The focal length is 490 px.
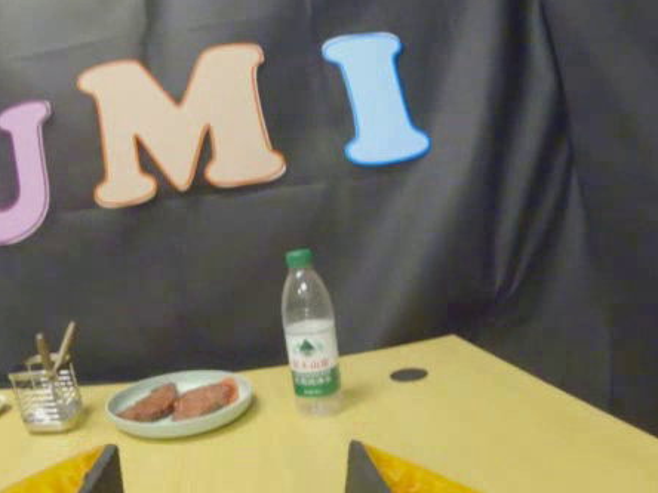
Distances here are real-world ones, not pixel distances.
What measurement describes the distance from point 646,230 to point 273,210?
0.770 meters

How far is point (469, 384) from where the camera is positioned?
2.107ft

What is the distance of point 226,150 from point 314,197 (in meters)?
0.202

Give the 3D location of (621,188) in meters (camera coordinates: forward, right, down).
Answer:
(0.883, 0.622, -0.141)

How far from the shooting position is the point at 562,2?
0.884 meters

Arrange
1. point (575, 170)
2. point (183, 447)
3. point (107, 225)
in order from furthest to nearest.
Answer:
point (575, 170) → point (107, 225) → point (183, 447)

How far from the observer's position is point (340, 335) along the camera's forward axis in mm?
929

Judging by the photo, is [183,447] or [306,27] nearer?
[183,447]

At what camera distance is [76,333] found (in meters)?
0.861

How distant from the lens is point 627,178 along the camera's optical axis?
86.6 centimetres

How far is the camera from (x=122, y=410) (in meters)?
0.598

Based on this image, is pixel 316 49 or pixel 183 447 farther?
pixel 316 49

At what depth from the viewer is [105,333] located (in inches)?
34.37

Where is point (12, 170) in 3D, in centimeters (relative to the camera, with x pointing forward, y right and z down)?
(83.9, -64.3, -18.9)

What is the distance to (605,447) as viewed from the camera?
0.399 m

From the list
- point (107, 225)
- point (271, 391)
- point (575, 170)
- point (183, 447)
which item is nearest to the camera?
point (183, 447)

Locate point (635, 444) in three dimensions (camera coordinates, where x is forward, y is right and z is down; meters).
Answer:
(0.388, 0.329, 0.224)

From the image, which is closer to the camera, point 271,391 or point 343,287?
point 271,391

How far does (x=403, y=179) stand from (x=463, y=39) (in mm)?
401

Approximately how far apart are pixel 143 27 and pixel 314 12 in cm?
36.7

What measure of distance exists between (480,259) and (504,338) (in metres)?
0.202

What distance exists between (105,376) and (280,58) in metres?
0.828

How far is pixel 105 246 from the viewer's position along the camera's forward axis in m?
0.874
